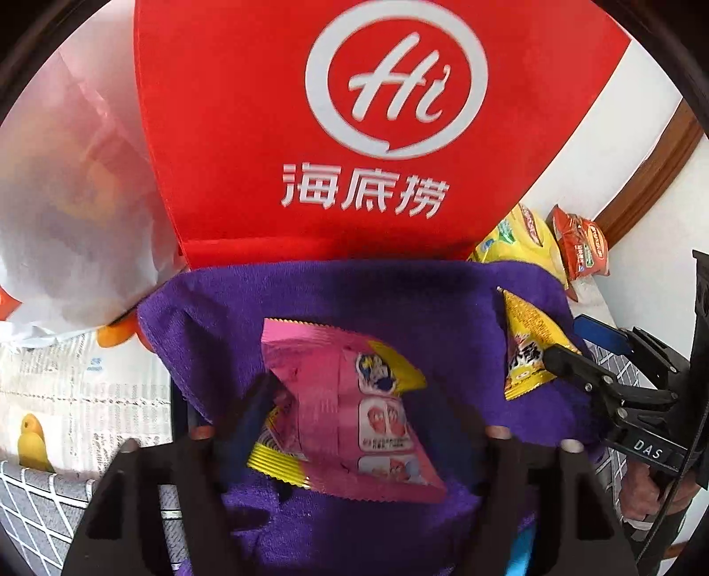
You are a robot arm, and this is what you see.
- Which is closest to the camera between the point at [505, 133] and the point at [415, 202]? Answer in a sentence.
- The closer one is the point at [505, 133].
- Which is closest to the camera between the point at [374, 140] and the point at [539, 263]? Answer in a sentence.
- The closer one is the point at [374, 140].
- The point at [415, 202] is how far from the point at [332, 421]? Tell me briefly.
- Just about 5.0 in.
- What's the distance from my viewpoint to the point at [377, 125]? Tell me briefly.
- Depth: 4.1 in.
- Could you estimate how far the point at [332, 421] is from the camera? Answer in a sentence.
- It's 3.8 in away.
